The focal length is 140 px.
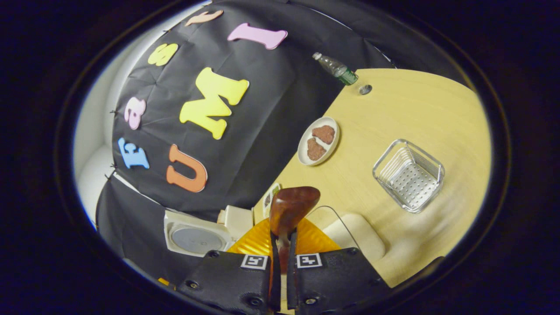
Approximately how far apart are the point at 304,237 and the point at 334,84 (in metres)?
0.717

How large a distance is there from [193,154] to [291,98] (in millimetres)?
632

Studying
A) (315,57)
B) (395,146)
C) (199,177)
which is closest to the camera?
(395,146)

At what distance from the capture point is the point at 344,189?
31.8 cm

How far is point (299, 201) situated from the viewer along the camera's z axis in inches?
3.13

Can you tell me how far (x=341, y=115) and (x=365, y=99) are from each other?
0.112 meters

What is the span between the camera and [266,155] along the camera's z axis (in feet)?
2.383

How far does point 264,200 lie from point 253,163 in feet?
0.740

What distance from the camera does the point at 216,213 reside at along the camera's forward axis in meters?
0.856

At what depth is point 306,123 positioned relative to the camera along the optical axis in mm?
655

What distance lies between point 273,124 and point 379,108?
476mm

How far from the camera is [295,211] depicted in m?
0.083

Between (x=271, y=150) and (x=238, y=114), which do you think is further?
(x=271, y=150)

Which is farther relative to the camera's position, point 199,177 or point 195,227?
point 199,177

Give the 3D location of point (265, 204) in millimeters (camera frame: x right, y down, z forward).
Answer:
(-74, 245, 660)

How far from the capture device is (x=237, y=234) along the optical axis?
0.560 meters

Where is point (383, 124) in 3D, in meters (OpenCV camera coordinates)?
(0.254, -0.101, 0.269)

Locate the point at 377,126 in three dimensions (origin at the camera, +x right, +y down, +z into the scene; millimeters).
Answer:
(247, -98, 286)

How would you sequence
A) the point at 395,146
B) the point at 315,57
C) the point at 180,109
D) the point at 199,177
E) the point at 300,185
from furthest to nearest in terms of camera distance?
the point at 199,177, the point at 180,109, the point at 300,185, the point at 315,57, the point at 395,146

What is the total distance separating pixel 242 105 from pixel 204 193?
67.4 centimetres

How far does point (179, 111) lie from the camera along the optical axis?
1.923 feet

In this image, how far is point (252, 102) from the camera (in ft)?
1.966

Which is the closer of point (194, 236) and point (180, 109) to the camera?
point (194, 236)
